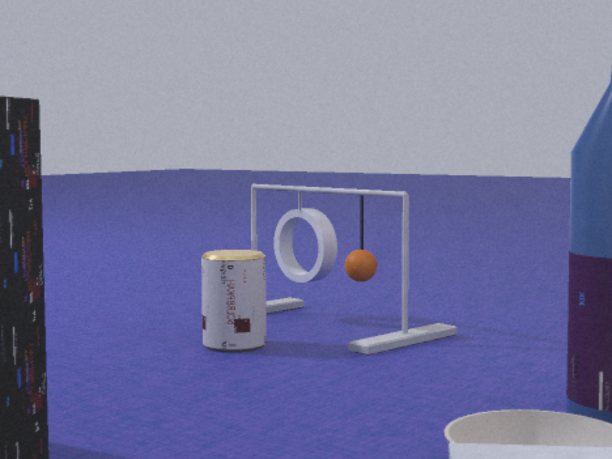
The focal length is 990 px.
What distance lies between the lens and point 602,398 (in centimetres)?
74.6

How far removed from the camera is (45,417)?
24.43 inches

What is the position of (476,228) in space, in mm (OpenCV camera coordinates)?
(444, -3, 2587)

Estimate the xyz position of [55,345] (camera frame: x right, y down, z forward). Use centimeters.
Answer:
(-29.5, 13.7, 116.9)

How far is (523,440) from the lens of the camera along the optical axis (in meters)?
0.745

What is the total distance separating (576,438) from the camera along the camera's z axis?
0.733 metres

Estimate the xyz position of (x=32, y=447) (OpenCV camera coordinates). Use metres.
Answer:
(-0.166, 0.132, 0.602)

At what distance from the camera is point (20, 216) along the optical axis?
0.582 metres

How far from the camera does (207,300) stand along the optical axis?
3.721 ft

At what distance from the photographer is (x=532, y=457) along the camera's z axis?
0.562 m

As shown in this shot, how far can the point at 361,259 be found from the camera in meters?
1.200

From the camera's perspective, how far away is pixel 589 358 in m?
0.752
